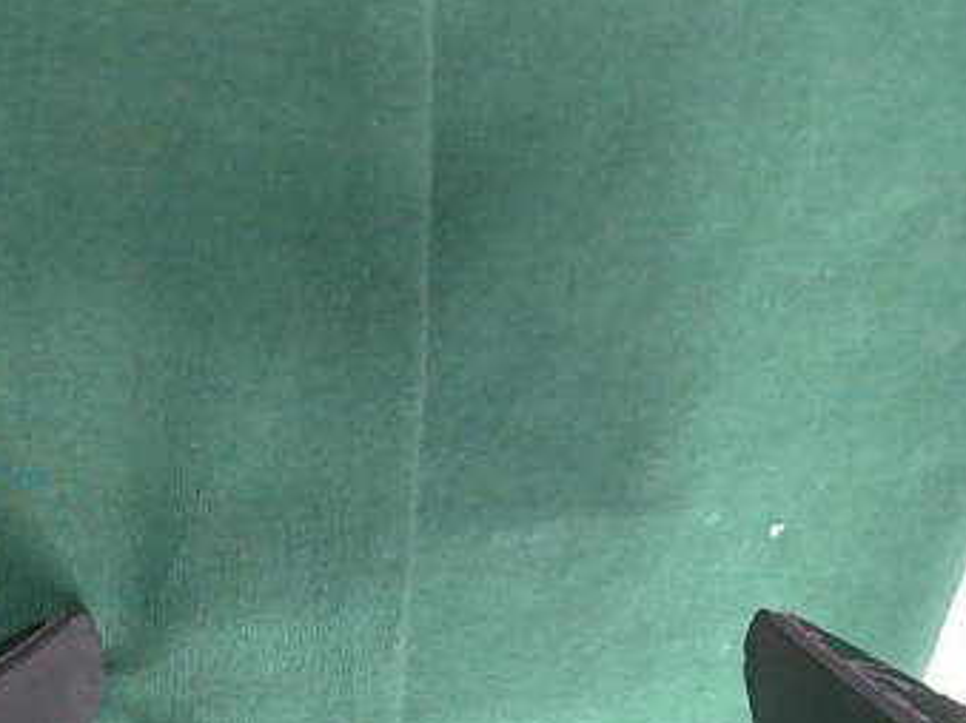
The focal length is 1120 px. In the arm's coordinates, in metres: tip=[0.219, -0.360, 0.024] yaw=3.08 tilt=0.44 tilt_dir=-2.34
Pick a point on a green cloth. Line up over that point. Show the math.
Green cloth: at (440, 260)
Where the gripper would land: (388, 613)
Gap right in the picture ≈ 0.008 m
Gap up in the picture ≈ 0.050 m
Picture right, in the arm's axes = (cos(yaw), sin(yaw)) = (cos(3.08), sin(3.08)) = (-0.998, 0.062)
Picture up, in the arm's axes = (-sin(yaw), cos(yaw)) = (-0.062, -0.998)
Move = gap right × picture right + gap up × picture up = 0.008 × (-0.998, 0.062) + 0.050 × (-0.062, -0.998) = (-0.011, -0.049) m
Target = tip + move = (0.219, -0.360) + (-0.011, -0.049) = (0.208, -0.409) m
Distance to move = √((-0.011)² + (-0.049)²) = 0.050 m
Lined up before the move (within 0.02 m)? 0.050 ≥ 0.02, so no
